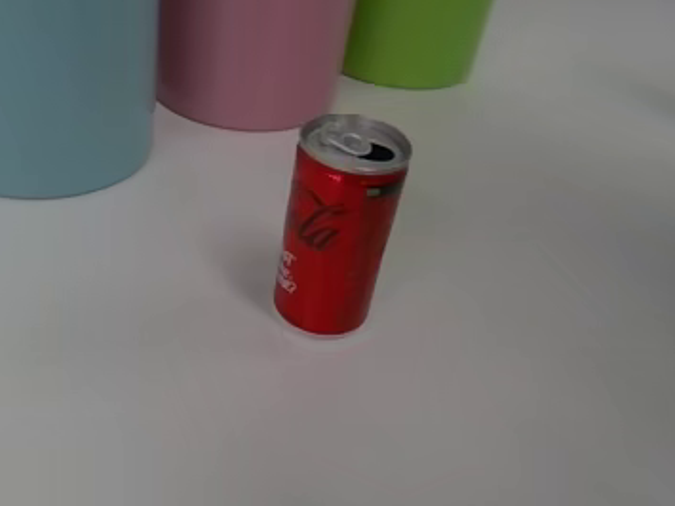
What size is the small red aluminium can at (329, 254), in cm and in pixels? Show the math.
Real span ≈ 11.1 cm
Opposite edges: (311, 334), (361, 117)
Span in the image = √((361 − 311)² + (334 − 117)²) = 223 px
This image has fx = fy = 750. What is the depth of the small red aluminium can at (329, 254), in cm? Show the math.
Depth = focal length × real span ÷ span in the image = 750 × 11.1 ÷ 223 = 37.3 cm
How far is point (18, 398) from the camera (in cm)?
34.4
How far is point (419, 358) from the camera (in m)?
0.388
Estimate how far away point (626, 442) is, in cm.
35.8
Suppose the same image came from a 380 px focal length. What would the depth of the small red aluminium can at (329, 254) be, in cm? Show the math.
Depth = focal length × real span ÷ span in the image = 380 × 11.1 ÷ 223 = 18.9 cm
